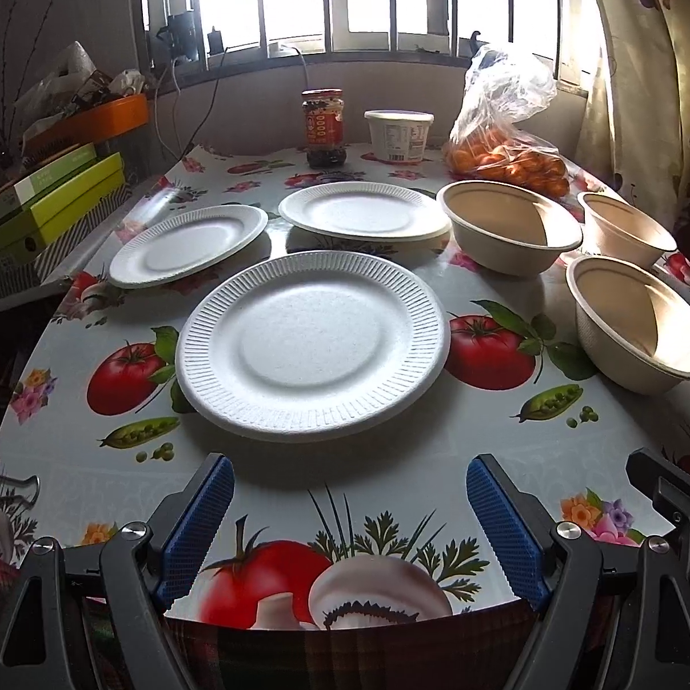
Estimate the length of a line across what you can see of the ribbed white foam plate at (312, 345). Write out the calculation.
True size: about 17.0 cm
Edge pixels: (177, 365), (449, 326)
Size in pixels = sqrt((449 - 177)^2 + (365 - 326)^2) = 275 px
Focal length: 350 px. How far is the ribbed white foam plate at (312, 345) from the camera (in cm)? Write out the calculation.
Depth = focal length * true size / size in pixels = 350 * 17.0 / 275 = 21.6 cm
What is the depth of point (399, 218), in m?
0.343
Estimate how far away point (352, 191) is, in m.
0.387
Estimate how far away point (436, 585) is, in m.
0.121
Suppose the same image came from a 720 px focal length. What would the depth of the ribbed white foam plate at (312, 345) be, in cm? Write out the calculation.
Depth = focal length * true size / size in pixels = 720 * 17.0 / 275 = 44.5 cm
